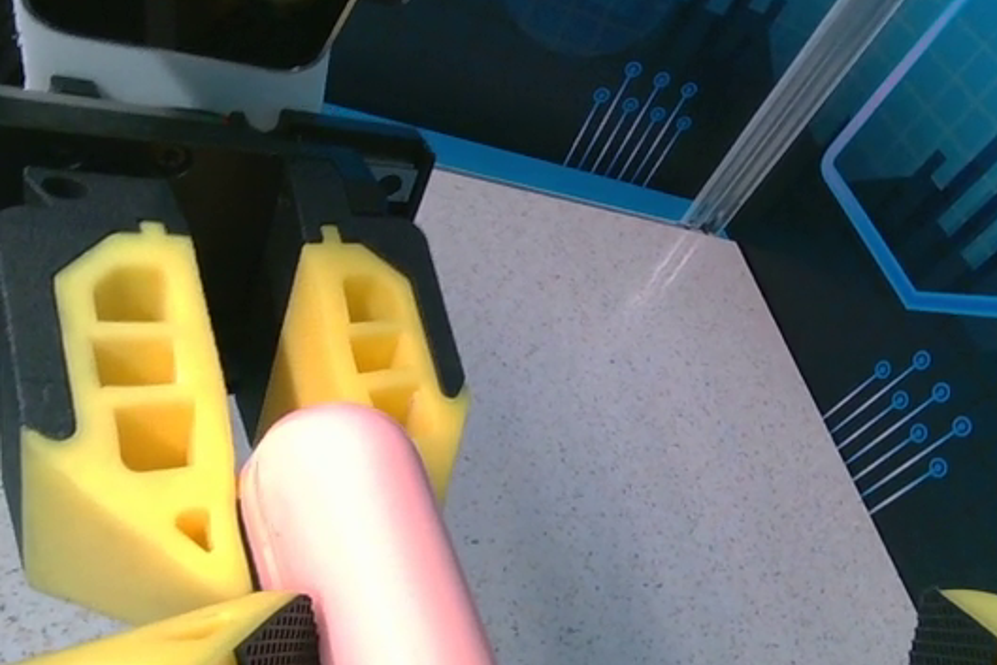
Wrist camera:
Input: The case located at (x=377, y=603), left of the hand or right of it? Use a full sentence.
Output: In the photo, the case located at (x=377, y=603) is found to the left of the gripper.
